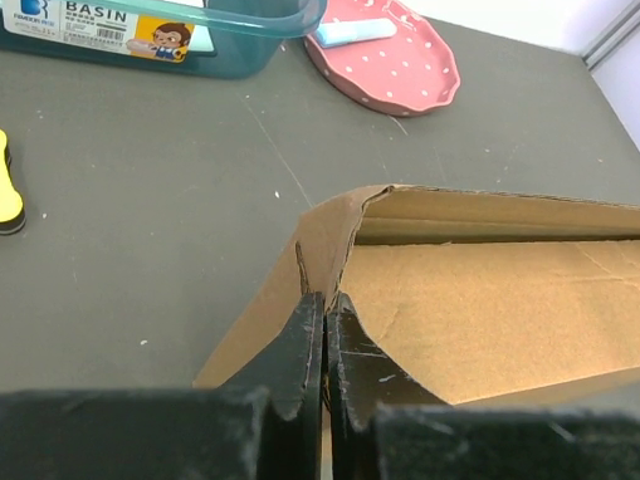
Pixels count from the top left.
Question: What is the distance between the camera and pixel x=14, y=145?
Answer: ~33.3cm

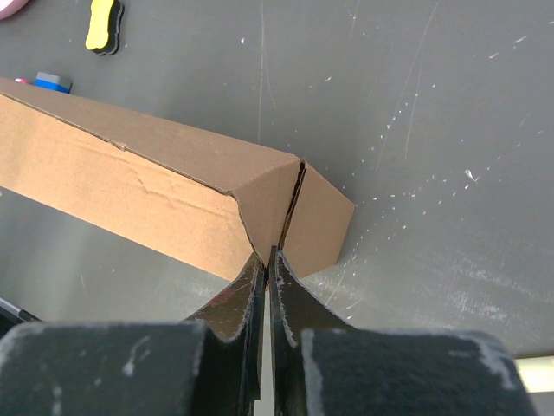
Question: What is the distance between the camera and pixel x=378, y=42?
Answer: ~32.6cm

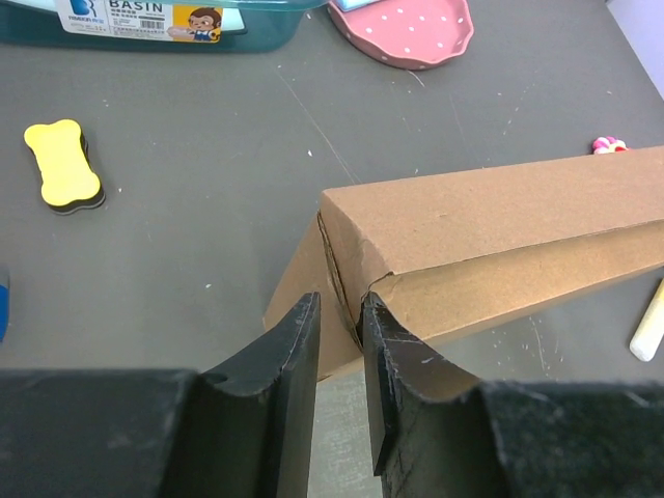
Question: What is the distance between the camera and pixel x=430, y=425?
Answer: ~4.7cm

